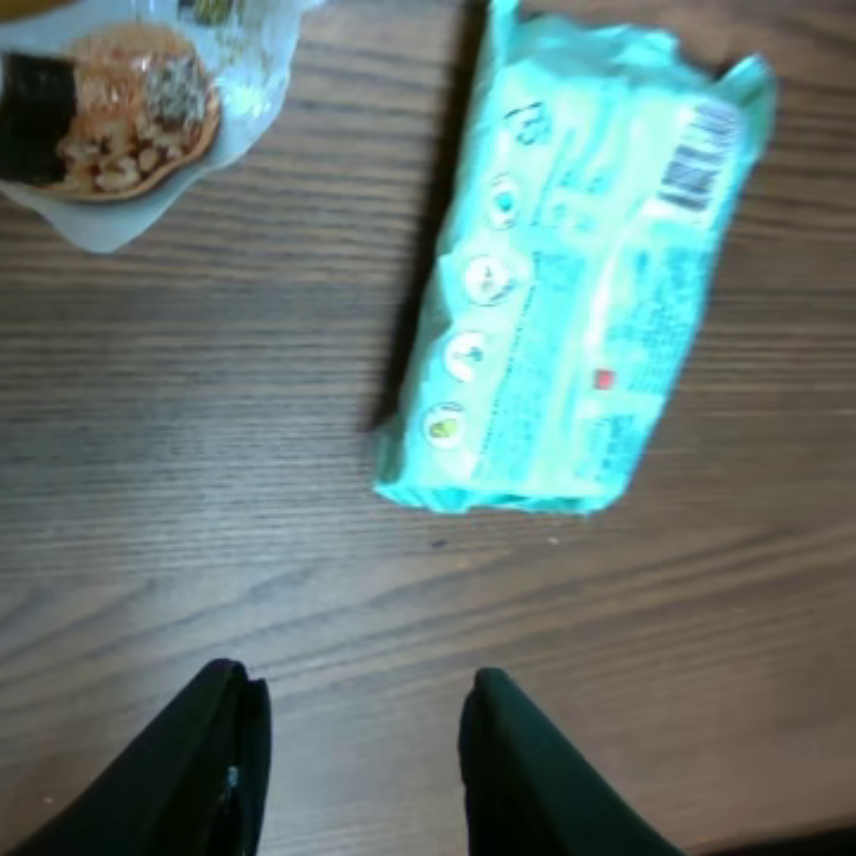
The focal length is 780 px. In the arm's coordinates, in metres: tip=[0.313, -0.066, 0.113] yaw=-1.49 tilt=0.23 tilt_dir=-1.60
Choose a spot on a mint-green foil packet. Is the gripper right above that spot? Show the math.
Mint-green foil packet: at (612, 143)
Where the gripper would land: (251, 342)
Error right in the image ≈ 0.083 m
Error up in the image ≈ 0.051 m
Image right, in the arm's axes = (cos(yaw), sin(yaw)) = (cos(-1.49), sin(-1.49)) = (0.081, -0.997)
Image up, in the arm's axes = (-sin(yaw), cos(yaw)) = (0.997, 0.081)
Move = error right × image right + error up × image up = 0.083 × (0.081, -0.997) + 0.051 × (0.997, 0.081) = (0.058, -0.079) m
Goal = tip + move = (0.313, -0.066) + (0.058, -0.079) = (0.371, -0.145) m
Distance to move = √(0.058² + (-0.079)²) = 0.098 m
Lined up (within 0.02 m)? 0.098 ≥ 0.02, so no
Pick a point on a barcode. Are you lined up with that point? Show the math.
Barcode: at (693, 186)
Where the gripper would land: (251, 342)
Error right in the image ≈ 0.107 m
Error up in the image ≈ 0.041 m
Image right, in the arm's axes = (cos(yaw), sin(yaw)) = (cos(-1.49), sin(-1.49)) = (0.081, -0.997)
Image up, in the arm's axes = (-sin(yaw), cos(yaw)) = (0.997, 0.081)
Move = error right × image right + error up × image up = 0.107 × (0.081, -0.997) + 0.041 × (0.997, 0.081) = (0.050, -0.103) m
Goal = tip + move = (0.313, -0.066) + (0.050, -0.103) = (0.363, -0.169) m
Distance to move = √(0.050² + (-0.103)²) = 0.114 m
Lined up (within 0.02 m)? 0.114 ≥ 0.02, so no
